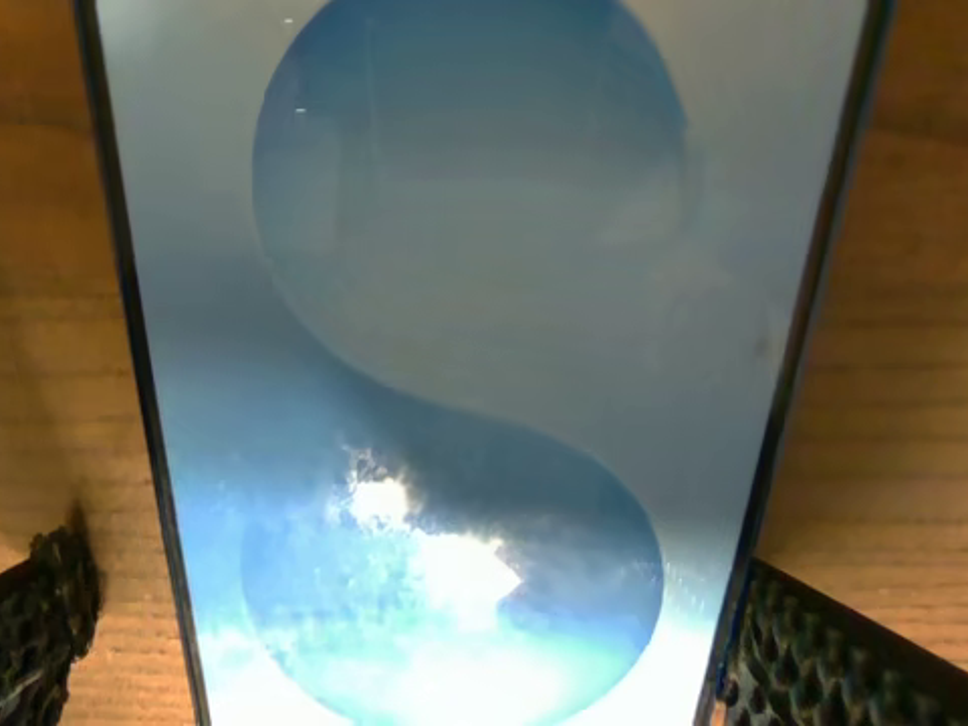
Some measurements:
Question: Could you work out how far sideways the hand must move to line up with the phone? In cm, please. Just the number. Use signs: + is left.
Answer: -0.9

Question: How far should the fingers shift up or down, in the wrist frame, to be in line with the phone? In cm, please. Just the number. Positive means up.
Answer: +5.7

